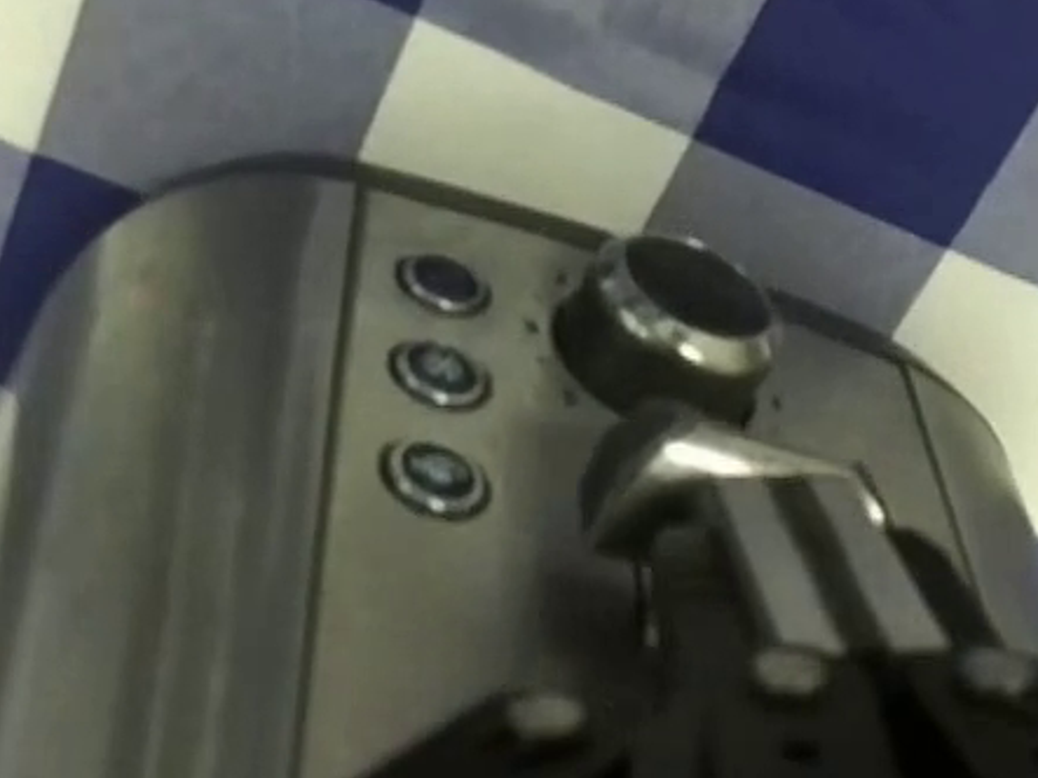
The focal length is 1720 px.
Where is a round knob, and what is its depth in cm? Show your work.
Location: (687, 324)
Opposite edges: (553, 315), (776, 342)
Size in the image = √((776 − 553)² + (342 − 315)²) = 225 px
Actual size ≈ 2.7 cm
Distance from the camera = focal length × actual size / size in the image = 1720 × 2.7 / 225 = 20.6 cm
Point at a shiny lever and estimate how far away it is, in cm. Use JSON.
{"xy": [673, 460], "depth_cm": 17.8}
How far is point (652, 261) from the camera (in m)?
0.212
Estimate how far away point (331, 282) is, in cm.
21.1
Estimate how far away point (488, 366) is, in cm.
20.6
